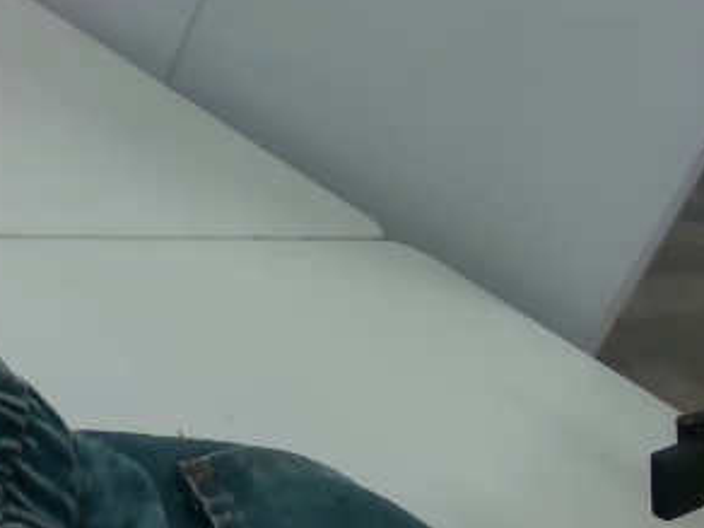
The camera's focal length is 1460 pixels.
### Point (452, 42) is how far from the camera (inches)?
39.6 inches

### For point (329, 119) and point (640, 413), which is farther from the camera?
Point (329, 119)

### Please identify which of point (278, 408) and point (22, 102) is nearest the camera.
Point (278, 408)

